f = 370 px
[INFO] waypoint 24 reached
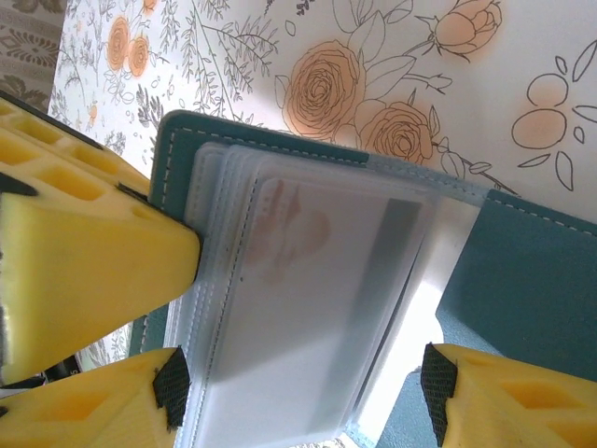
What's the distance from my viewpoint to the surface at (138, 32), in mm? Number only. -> 255
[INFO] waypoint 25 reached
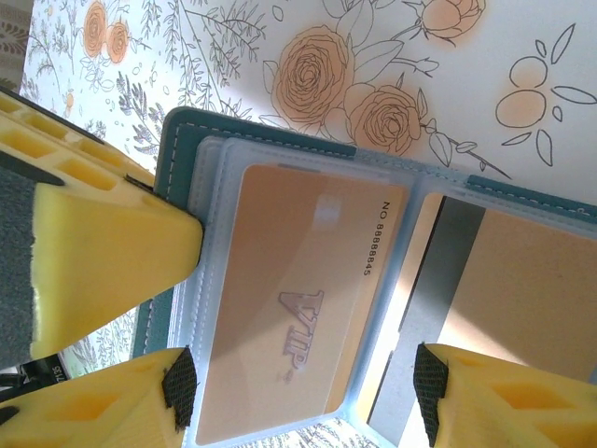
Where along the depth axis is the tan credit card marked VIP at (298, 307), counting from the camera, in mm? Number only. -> 111
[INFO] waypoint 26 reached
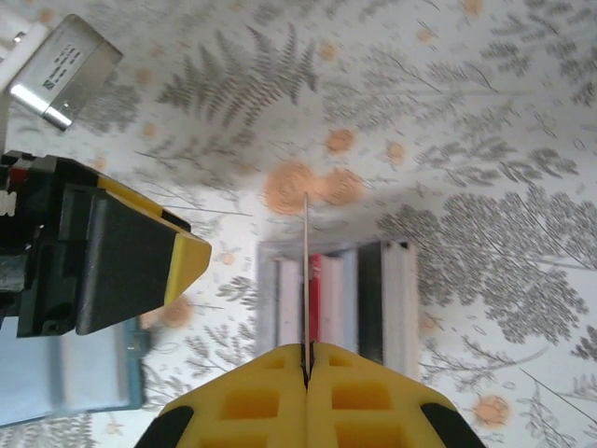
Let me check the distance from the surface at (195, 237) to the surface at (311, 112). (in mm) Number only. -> 166
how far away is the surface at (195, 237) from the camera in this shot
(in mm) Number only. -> 189
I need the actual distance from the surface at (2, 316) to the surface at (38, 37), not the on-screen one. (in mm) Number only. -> 110
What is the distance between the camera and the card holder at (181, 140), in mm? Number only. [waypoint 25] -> 85
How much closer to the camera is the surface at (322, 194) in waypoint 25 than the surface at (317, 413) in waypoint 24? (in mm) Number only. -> 23
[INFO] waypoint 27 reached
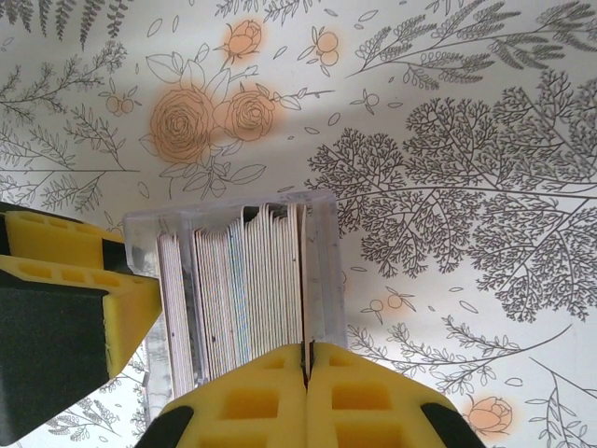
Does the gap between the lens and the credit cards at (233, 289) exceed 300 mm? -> No.
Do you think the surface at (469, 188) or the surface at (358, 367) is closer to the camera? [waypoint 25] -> surface at (469, 188)
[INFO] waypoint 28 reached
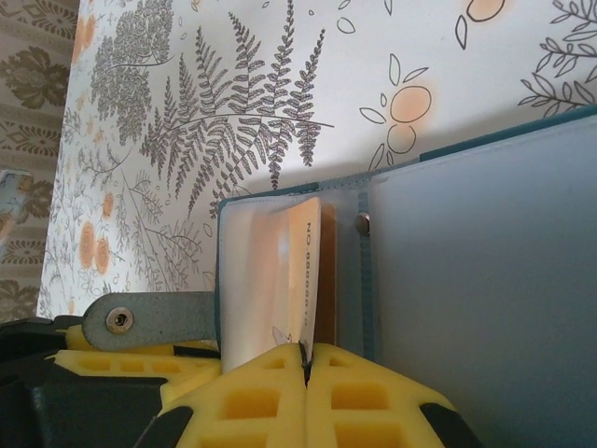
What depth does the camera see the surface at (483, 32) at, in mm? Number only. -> 93
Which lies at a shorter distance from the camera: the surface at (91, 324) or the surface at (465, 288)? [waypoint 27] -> surface at (91, 324)
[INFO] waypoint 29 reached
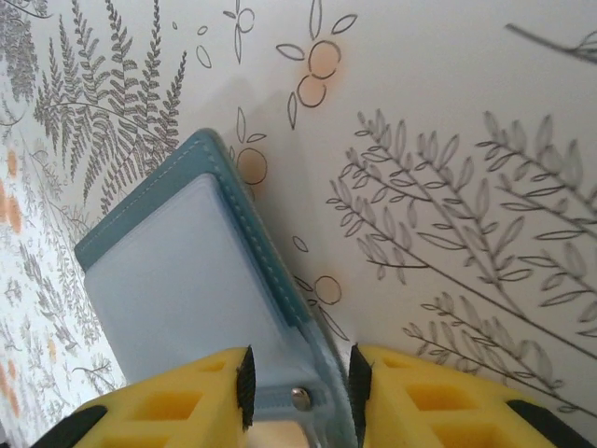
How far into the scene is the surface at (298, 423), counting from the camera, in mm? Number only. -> 105
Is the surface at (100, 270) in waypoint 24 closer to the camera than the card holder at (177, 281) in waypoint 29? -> Yes.
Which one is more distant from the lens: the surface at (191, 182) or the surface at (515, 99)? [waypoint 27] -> surface at (191, 182)
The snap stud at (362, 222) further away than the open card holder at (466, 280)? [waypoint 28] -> Yes.
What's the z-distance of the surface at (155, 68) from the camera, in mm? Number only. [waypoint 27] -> 204
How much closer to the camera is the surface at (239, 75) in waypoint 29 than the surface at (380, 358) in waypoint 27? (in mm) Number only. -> 71
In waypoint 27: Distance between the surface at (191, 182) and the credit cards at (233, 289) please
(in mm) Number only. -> 91
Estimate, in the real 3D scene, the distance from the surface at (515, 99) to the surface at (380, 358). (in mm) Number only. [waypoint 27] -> 135
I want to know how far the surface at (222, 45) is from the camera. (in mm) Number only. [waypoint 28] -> 178
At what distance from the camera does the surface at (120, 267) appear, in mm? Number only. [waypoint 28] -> 251
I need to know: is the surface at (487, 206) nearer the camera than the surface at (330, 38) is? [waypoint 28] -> Yes.
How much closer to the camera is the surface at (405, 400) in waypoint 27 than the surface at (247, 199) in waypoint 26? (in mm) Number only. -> 245
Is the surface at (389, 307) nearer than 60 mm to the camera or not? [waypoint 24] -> No.
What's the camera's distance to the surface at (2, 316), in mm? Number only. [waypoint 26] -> 144
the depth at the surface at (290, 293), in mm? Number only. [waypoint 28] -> 101
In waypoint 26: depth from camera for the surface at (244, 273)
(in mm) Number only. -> 299
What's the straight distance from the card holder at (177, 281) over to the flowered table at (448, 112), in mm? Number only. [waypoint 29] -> 92
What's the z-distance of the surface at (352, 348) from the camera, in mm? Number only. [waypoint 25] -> 130
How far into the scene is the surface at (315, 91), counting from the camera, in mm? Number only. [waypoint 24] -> 149
